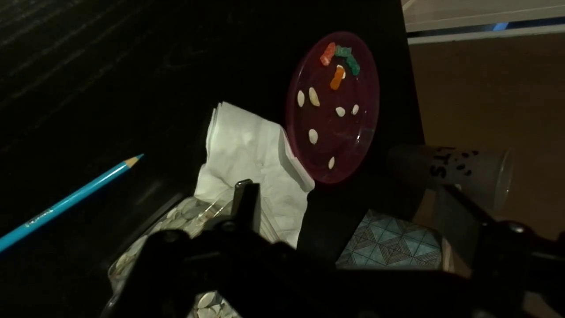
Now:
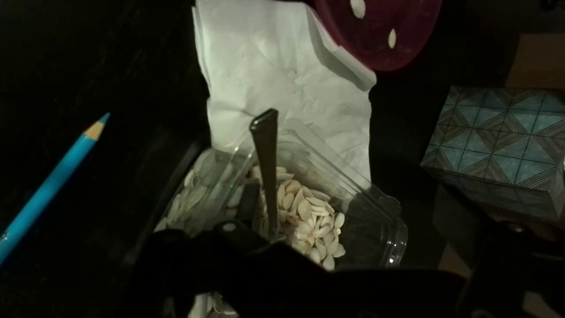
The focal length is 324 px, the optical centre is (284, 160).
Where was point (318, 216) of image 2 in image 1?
hidden
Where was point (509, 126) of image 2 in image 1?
[400, 247]
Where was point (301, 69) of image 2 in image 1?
[266, 164]
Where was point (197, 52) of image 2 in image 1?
[207, 134]
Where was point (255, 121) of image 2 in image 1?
[239, 183]
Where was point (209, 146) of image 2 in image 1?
[191, 196]
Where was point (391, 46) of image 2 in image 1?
[329, 167]
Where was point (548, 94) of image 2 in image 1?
[428, 231]
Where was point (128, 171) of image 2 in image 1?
[136, 194]
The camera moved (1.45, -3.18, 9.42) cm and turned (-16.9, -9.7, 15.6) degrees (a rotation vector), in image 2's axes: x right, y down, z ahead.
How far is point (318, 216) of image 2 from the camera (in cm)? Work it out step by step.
Same point in image 1: hidden, so can't triangulate
Depth by eye: about 24.8 cm
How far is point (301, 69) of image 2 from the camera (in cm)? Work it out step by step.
Same point in image 1: (266, 164)
Lens distortion: small
Corrected for the turn = (266, 164) rotated by (16.9, 9.7, -15.6) degrees = (309, 64)
Shift in x = 309 - 301 = 8 px, too small to triangulate
Depth by eye: about 23.9 cm
